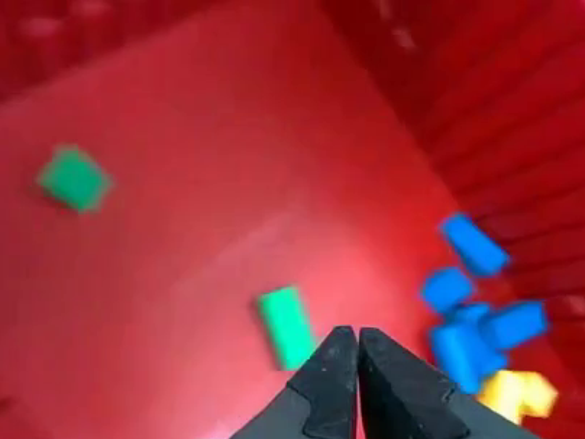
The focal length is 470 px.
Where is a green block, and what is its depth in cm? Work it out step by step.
Location: (278, 303)
Opposite edges: (269, 335), (307, 322)
Size in the image = sqrt((307 - 269)^2 + (335 - 322)^2) = 40 px
Physical size ≈ 3.1 cm
Depth = focal length * physical size / size in the image = 470 * 3.1 / 40 = 36.4 cm
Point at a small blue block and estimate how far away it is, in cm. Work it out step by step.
Location: (481, 254)
Opposite edges: (445, 220), (497, 272)
Size in the image = sqrt((497 - 445)^2 + (272 - 220)^2) = 74 px
Physical size ≈ 7.2 cm
Depth = focal length * physical size / size in the image = 470 * 7.2 / 74 = 45.7 cm
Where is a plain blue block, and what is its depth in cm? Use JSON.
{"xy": [449, 352], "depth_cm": 41.4}
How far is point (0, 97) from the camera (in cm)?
31.2
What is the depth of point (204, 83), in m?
0.380
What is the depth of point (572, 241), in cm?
40.7
